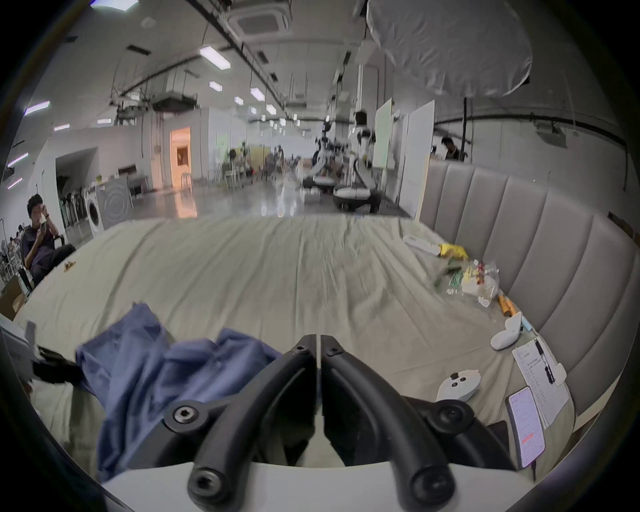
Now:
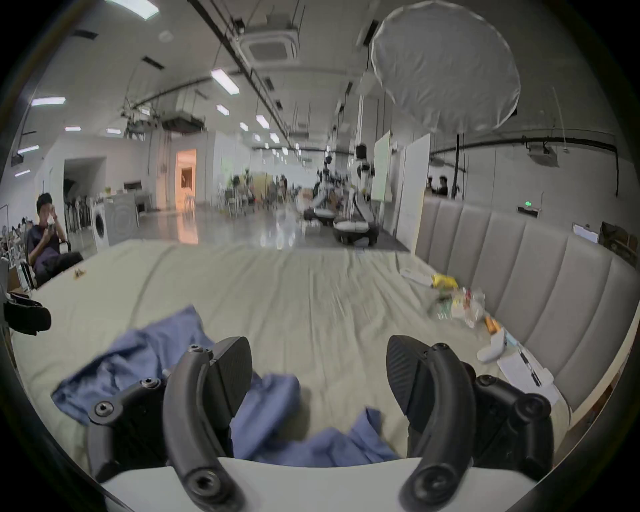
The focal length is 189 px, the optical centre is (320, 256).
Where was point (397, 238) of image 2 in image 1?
[400, 206]
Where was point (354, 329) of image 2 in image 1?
[346, 306]
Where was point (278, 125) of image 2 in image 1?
[274, 97]
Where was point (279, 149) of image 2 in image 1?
[277, 120]
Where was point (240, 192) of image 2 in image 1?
[238, 165]
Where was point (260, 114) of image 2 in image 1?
[255, 86]
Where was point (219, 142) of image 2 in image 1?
[214, 118]
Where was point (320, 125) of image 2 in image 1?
[318, 95]
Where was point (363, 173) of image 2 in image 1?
[364, 139]
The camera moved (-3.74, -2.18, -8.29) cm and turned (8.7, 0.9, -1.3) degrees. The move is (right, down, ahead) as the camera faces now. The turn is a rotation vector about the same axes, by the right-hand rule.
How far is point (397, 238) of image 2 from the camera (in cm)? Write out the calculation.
Same point in image 1: (400, 206)
Lens distortion: too large to triangulate
Depth by eye ~ 333.9 cm
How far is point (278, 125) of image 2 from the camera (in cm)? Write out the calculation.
Same point in image 1: (274, 97)
Lens distortion: too large to triangulate
Depth by eye ~ 629.5 cm
